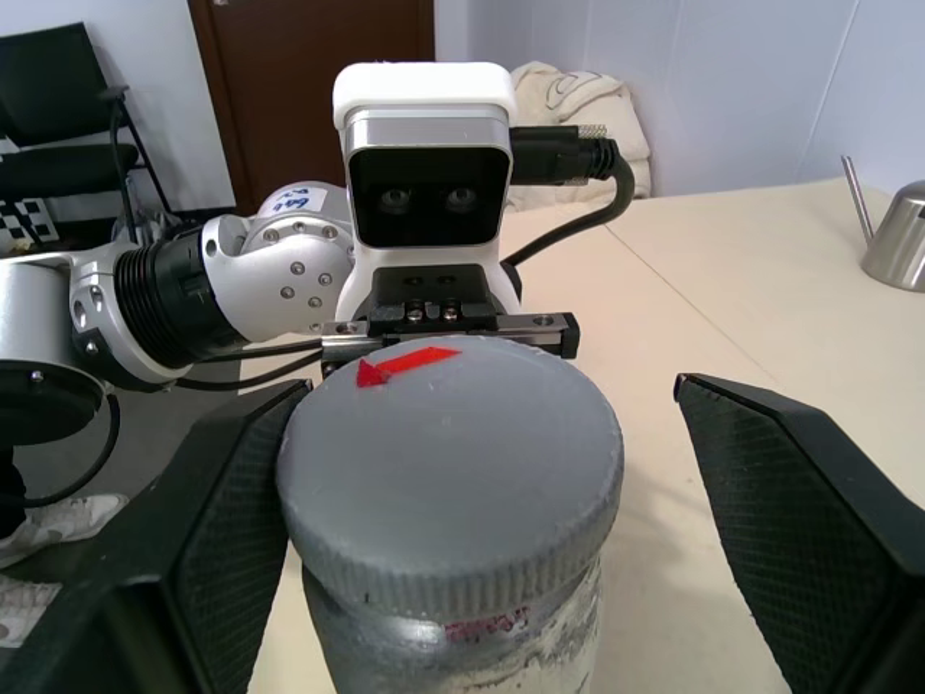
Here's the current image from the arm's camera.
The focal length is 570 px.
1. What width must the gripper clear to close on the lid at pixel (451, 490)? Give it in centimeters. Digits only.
4.7
